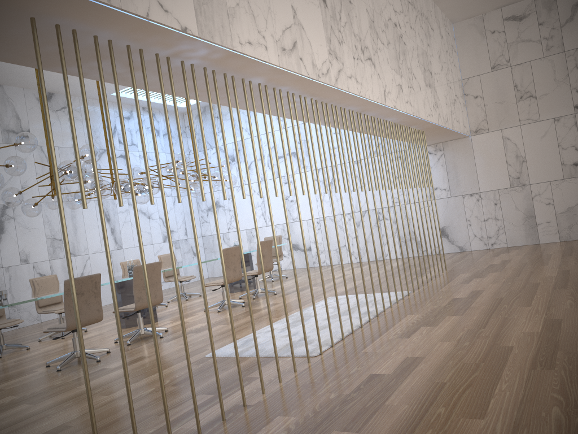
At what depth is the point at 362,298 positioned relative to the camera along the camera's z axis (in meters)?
7.07

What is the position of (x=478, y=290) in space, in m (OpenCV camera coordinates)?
(2.44, 0.94, 6.45)

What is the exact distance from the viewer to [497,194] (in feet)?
35.3

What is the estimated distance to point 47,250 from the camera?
422 inches

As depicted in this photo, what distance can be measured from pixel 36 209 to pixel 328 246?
15.8 feet

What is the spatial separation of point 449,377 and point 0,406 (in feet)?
12.8

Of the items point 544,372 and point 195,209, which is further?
point 195,209

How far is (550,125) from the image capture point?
10.2 metres

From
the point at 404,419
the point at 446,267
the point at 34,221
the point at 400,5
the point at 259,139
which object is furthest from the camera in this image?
the point at 34,221

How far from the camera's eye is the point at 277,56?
407cm

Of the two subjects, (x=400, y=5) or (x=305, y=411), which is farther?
(x=400, y=5)

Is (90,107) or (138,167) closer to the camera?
(138,167)

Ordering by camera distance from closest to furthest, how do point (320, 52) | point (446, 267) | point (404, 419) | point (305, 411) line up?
point (404, 419) → point (305, 411) → point (320, 52) → point (446, 267)

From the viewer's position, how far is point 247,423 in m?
3.21

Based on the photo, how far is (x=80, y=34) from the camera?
291 cm

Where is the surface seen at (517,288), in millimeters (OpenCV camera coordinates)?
(2817, 879, 6162)

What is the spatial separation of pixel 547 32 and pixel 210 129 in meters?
8.82

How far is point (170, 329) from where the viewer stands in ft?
23.5

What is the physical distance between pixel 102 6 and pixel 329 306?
5.06 metres

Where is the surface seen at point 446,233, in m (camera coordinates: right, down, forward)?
(3.58, 0.38, 11.36)

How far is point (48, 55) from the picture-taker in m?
3.14

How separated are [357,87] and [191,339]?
142 inches

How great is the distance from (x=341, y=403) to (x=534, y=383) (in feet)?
3.99
